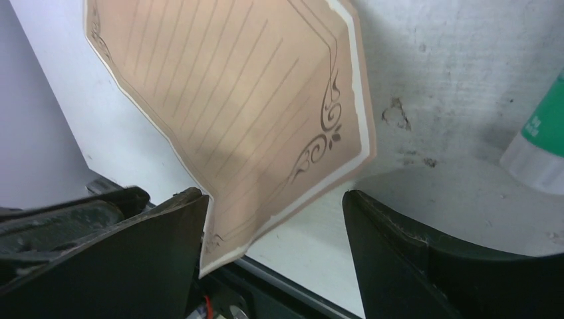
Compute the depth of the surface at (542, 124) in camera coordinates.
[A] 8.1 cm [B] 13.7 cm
A
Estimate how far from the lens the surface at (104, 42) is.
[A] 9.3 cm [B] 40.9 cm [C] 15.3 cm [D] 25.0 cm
D
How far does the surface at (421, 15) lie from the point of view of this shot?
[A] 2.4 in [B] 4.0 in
B
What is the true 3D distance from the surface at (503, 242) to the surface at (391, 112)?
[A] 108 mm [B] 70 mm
B
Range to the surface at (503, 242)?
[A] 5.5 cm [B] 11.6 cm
B
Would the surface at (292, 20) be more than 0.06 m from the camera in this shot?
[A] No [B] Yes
B
